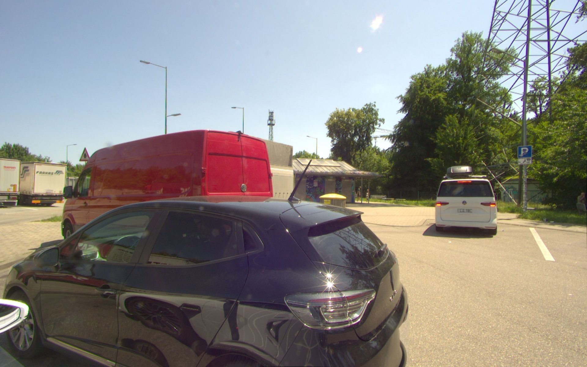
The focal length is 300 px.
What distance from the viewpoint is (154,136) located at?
583 centimetres

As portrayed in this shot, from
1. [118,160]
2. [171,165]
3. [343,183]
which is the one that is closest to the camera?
[171,165]

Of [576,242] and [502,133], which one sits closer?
[576,242]

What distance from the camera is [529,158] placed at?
15.6m

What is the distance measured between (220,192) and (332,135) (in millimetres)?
61079

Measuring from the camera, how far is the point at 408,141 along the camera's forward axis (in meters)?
57.4

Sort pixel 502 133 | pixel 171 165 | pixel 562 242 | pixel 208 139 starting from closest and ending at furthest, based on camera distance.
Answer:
pixel 208 139, pixel 171 165, pixel 562 242, pixel 502 133

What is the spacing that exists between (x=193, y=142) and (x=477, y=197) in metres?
9.11

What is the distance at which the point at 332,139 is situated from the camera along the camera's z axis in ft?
225

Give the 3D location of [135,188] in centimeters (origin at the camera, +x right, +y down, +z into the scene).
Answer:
(-318, 0, 603)

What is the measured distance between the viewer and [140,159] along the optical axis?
6.05 m

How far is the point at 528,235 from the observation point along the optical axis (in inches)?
397

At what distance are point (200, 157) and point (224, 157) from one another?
1.44 feet

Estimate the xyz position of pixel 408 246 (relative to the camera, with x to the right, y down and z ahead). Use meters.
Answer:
(3.08, 1.49, 8.06)

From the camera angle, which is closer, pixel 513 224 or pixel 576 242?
pixel 576 242

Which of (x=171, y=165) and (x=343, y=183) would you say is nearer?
(x=171, y=165)

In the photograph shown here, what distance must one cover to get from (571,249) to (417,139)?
1750 inches

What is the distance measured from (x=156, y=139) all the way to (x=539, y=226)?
14.6m

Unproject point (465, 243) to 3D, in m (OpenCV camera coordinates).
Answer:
(4.85, 1.49, 8.49)

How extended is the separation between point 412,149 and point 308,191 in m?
27.6

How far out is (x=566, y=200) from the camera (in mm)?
25164

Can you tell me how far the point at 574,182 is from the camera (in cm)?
2441

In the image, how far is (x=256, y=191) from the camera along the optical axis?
579 centimetres
